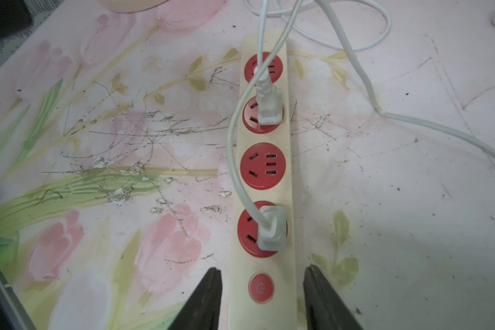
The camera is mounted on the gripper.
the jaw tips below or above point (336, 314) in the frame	above
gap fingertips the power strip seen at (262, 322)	2.3 inches
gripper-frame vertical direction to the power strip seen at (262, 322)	down
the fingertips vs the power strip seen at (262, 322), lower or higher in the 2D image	higher
